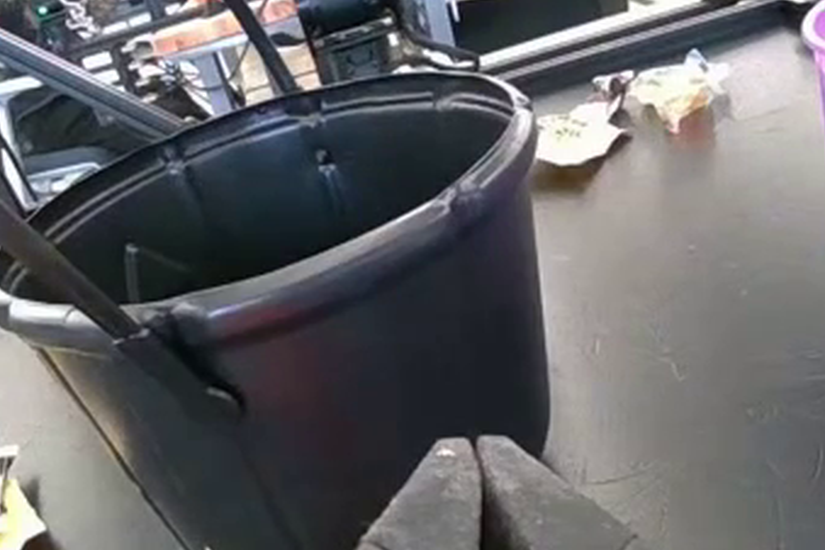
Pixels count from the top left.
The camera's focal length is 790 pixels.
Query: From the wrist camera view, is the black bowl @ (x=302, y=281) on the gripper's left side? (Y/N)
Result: Y
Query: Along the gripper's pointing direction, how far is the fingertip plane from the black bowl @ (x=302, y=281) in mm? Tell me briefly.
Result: That'd be 75 millimetres.
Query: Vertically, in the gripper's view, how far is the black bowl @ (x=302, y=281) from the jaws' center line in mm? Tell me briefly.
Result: You need 8 millimetres up.
